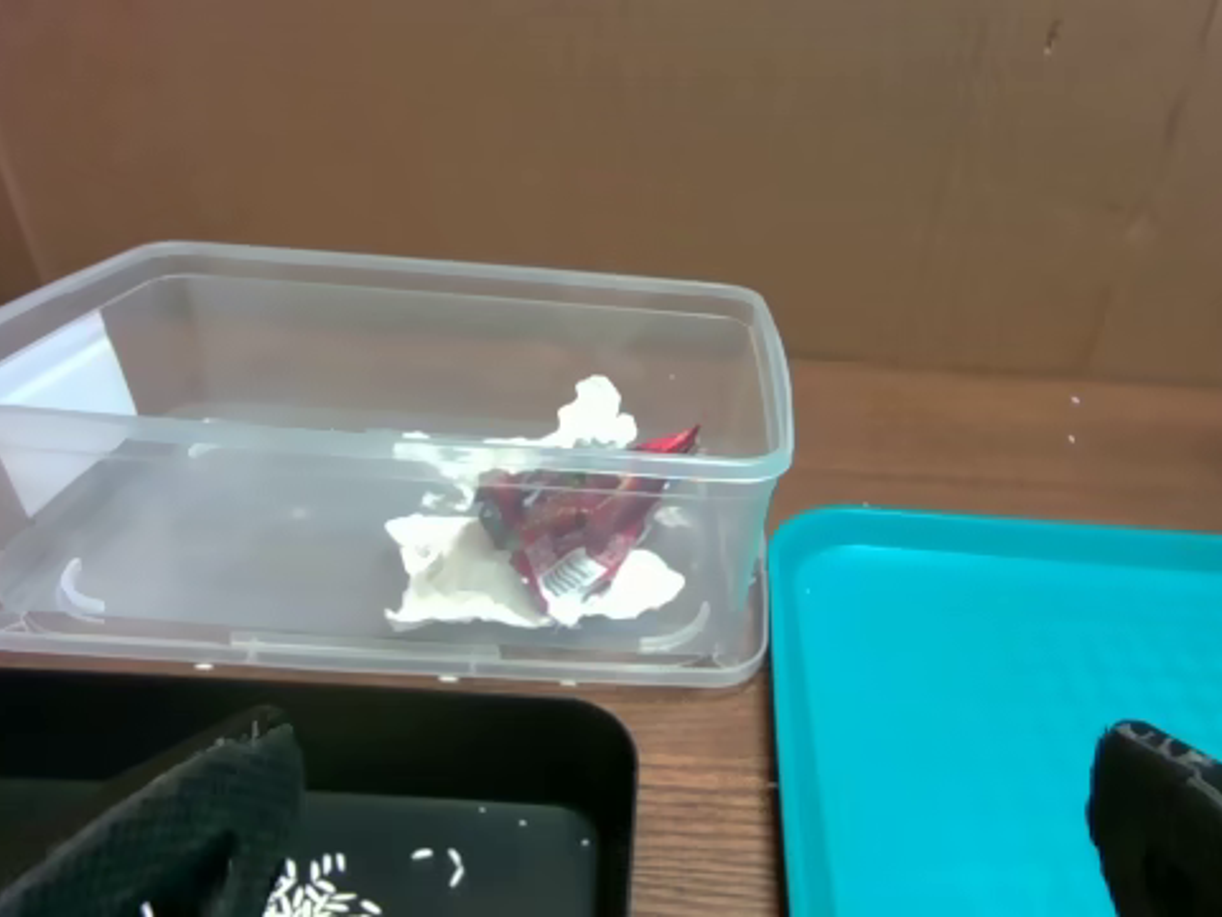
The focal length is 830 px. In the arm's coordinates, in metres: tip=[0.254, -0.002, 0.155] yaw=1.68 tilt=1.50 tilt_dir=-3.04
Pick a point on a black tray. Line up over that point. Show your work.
Black tray: pixel (490, 775)
Spot straight below the gripper: below the picture
Gap right in the picture ~ -0.054 m
Gap up in the picture ~ 0.116 m
Picture right, in the arm's axes = (cos(yaw), sin(yaw)) = (cos(1.68), sin(1.68)) = (-0.109, 0.994)
Picture up, in the arm's axes = (-sin(yaw), cos(yaw)) = (-0.994, -0.109)
Move = gap right * picture right + gap up * picture up = -0.054 * (-0.109, 0.994) + 0.116 * (-0.994, -0.109) = (-0.109, -0.066) m
Goal = tip + move = (0.254, -0.002) + (-0.109, -0.066) = (0.145, -0.068) m
Distance to move = sqrt((-0.109)**2 + (-0.066)**2) = 0.127 m
Lined up before the move (within 0.02 m)? 0.127 >= 0.02, so no
